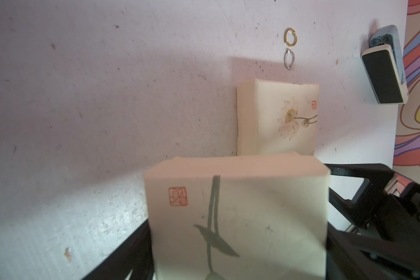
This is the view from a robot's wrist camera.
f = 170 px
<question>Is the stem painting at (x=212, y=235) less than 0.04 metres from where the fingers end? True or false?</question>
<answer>true</answer>
